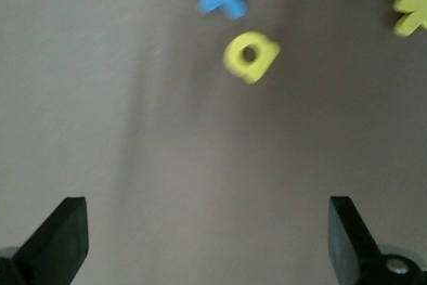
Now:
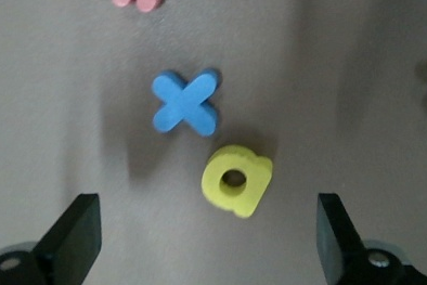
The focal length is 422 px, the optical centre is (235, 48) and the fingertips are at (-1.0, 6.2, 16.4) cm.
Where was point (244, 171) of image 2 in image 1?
[257, 49]
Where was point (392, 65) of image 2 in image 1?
out of view
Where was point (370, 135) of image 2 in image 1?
[345, 35]
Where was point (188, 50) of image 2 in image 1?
out of view
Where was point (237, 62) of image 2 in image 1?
out of view
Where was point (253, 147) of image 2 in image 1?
[266, 33]
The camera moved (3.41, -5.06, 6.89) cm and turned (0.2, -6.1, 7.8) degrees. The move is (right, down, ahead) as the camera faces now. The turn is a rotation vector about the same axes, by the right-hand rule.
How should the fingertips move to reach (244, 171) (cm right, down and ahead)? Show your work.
In image 1: (257, 49)
Lens distortion: small
With the camera's turn undone = (257, 49) rotated by (-0.2, 6.1, -7.8) degrees = (302, 44)
Shift in y = 44 − 171 = -127 px
Pixels from centre = 44 − 48 = -4 px
Depth = (focal length × move down − pixels from centre × move ahead) / shift = (422 × (-5.06) − (-4) × 6.89) / (-127) = (-2135.32 − (-27.56)) / (-127) = -2107.76 / (-127) = 16.6 cm
Right of the camera = (x − centre x) × depth / focal length = (244 − 235) × 16.6 / 422 = 0.4 cm
Down from the camera = (y − centre y) × depth / focal length = (171 − 48) × 16.6 / 422 = 4.8 cm
From the fingertips = (right, down, depth) − fingertips = (0.4, 4.8, 16.6) − (-1.0, 6.2, 16.4) = (1.4, -1.4, 0.2) cm
Between the fingers? maybe
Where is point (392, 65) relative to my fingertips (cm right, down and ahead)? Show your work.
In image 1: out of view, so can't triangulate
Estimated depth ≈ 15.6 cm
Right of the camera = (x − centre x) × depth / focal length = (392 − 235) × 15.6 / 422 = 5.8 cm
Down from the camera = (y − centre y) × depth / focal length = (65 − 48) × 15.6 / 422 = 0.6 cm
From the fingertips = (right, down, depth) − fingertips = (5.8, 0.6, 15.6) − (-1.0, 6.2, 16.4) = (6.8, -5.6, -0.8) cm
Between the fingers? no
